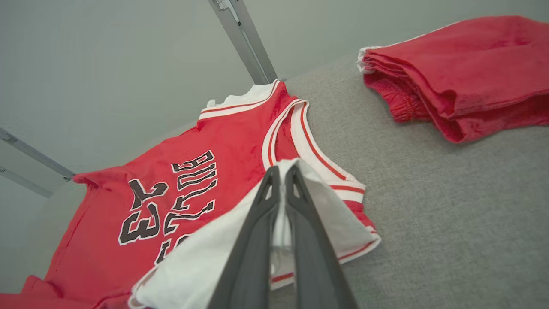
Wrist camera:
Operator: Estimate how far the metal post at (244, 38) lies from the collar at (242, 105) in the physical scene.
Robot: 35.3 centimetres
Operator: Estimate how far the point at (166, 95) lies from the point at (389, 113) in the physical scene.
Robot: 69.1 centimetres
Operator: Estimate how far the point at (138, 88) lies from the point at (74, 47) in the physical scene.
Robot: 18.9 centimetres
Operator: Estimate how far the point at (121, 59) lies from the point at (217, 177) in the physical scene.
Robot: 60.5 centimetres
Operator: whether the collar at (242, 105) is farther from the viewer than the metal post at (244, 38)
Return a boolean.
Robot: false
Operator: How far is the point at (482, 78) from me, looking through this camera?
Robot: 15.2 centimetres
